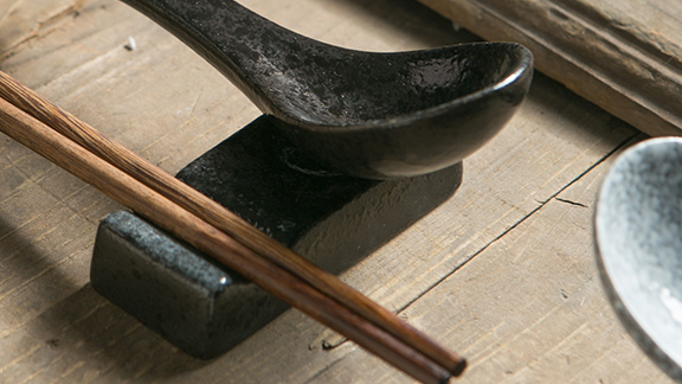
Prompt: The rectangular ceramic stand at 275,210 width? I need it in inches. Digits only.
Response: 1.7

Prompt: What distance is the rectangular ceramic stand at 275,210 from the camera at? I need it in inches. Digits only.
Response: 16.0

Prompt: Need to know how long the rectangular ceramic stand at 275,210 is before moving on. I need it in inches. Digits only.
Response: 3.6

